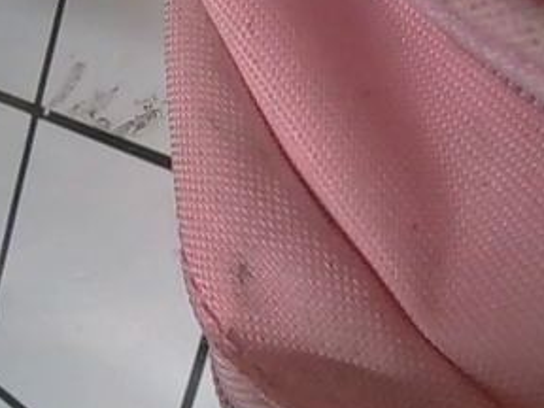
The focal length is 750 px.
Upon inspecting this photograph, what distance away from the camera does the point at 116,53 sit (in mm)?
235

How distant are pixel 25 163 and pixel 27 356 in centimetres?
6.7

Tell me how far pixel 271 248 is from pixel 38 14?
200 mm

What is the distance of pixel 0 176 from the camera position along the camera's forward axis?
0.27 metres

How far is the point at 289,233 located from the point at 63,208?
0.554 feet

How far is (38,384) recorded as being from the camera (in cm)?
24.8

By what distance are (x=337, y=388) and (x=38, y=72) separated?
8.17 inches

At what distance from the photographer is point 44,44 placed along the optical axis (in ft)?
0.84

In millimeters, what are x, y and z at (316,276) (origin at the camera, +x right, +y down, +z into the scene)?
(5, 9, 90)

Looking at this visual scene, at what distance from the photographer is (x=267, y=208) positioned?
0.312ft

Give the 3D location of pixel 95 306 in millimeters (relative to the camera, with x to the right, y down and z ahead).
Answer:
(-56, 33, 234)

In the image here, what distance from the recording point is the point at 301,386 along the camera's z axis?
0.08 m

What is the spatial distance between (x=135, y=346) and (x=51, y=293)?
43mm

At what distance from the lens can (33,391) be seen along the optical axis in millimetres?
250

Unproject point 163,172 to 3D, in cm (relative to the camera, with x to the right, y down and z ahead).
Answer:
(-3.2, -0.9, 22.0)

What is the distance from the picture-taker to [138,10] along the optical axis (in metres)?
0.23

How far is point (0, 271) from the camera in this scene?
0.27 meters
